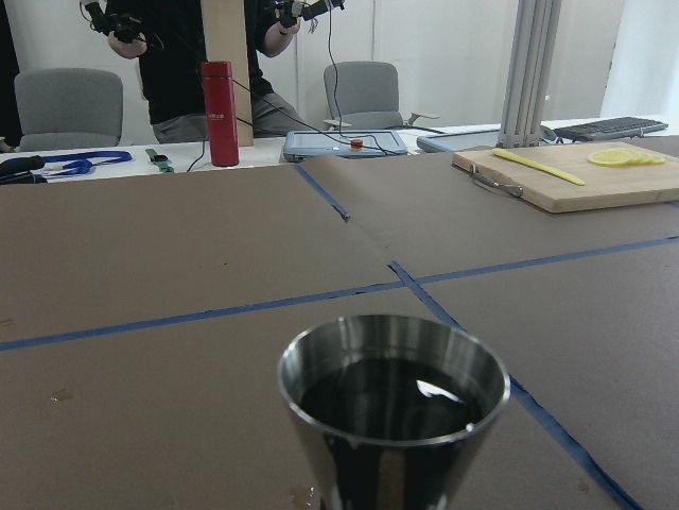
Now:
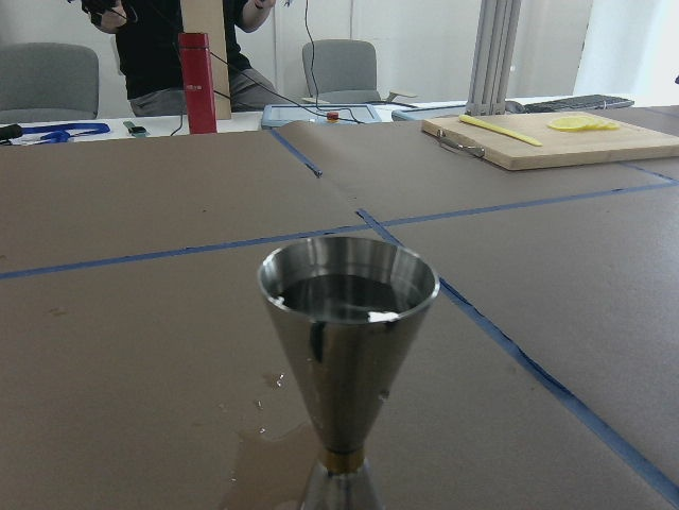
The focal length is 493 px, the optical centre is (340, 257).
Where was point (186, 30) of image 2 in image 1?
[209, 58]
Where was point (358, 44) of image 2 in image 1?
[379, 65]
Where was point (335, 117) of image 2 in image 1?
[359, 145]
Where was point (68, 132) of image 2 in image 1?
[90, 160]
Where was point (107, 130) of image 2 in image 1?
[129, 158]
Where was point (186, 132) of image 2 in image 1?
[208, 161]
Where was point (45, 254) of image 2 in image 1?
[53, 318]
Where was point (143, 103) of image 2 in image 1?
[166, 128]
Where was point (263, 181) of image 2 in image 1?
[288, 226]
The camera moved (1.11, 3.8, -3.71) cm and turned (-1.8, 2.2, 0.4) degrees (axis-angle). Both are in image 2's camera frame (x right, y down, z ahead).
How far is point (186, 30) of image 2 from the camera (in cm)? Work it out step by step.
Same point in image 1: (209, 58)
Lens distortion: small
Without the rotation = (209, 58) rotated by (1.8, -2.2, -0.4) degrees = (185, 38)
Disparity in y = 38 - 30 = 8 px, too small to triangulate
Estimated depth ≈ 121.6 cm
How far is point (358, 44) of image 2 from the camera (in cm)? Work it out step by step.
Same point in image 1: (379, 65)
Lens distortion: small
Without the rotation = (379, 65) rotated by (1.8, -2.2, -0.4) degrees = (359, 47)
Disparity in y = 47 - 44 = 3 px, too small to triangulate
Estimated depth ≈ 251.0 cm
